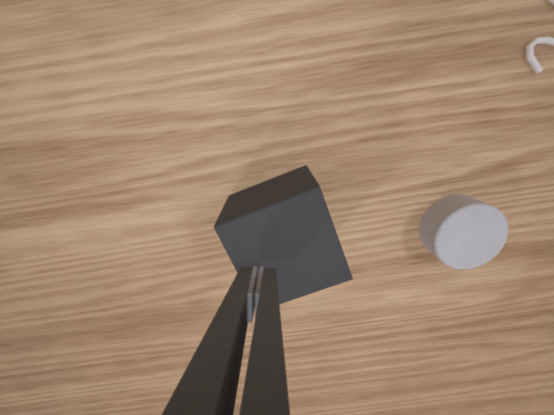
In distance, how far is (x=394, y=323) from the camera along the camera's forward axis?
0.747ft

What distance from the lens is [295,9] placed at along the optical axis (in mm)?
155

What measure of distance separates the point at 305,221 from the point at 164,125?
109 millimetres

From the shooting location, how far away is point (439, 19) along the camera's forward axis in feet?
0.517

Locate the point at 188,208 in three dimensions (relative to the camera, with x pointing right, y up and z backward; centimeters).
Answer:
(-6.1, -0.1, -19.2)

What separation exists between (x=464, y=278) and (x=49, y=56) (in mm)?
313

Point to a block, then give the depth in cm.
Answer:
(285, 233), 13.9 cm

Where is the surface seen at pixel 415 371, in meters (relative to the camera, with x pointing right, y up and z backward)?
(0.121, -0.144, -0.245)

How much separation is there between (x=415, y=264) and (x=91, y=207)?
23.5 centimetres

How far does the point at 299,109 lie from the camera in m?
0.172

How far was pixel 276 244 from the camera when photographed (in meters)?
0.140

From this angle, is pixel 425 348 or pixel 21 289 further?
pixel 425 348

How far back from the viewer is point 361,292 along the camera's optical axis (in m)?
0.217

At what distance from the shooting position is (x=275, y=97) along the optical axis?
0.169 meters

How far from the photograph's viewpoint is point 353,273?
0.211 m

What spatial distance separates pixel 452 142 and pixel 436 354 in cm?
17.9

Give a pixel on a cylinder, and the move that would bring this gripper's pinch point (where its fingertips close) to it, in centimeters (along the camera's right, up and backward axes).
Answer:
[463,231], offset (12.7, 2.0, -4.0)

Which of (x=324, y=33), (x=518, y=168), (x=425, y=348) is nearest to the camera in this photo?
(x=324, y=33)

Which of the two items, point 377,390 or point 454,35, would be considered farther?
point 377,390
